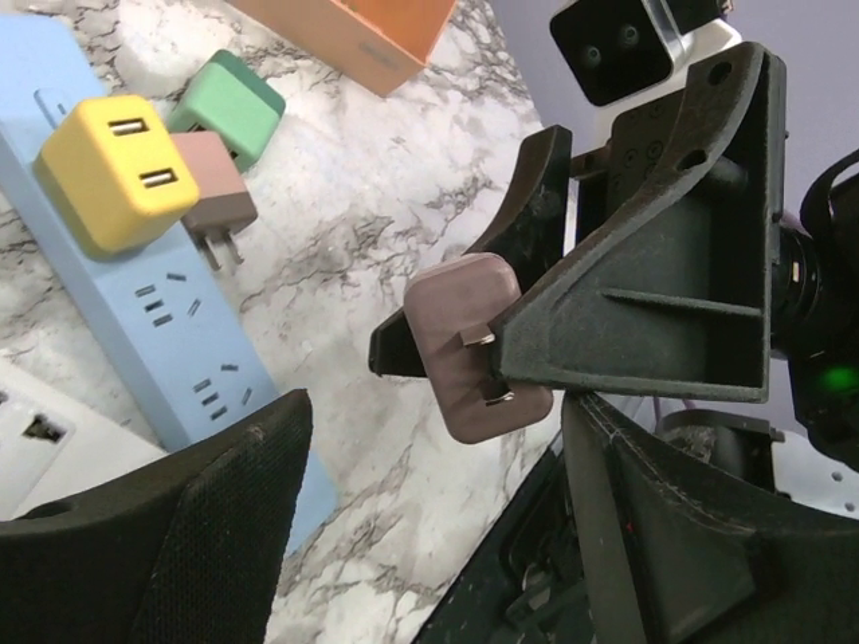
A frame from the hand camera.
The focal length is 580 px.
[request] In the camera's view, which way, left or right, should the blue power strip be pushed to move it away from the gripper?
[reply] left
[request] If one sentence says the yellow plug is not left of centre and another says the yellow plug is not right of centre, which sentence is correct, the second or the first?
[reply] the second
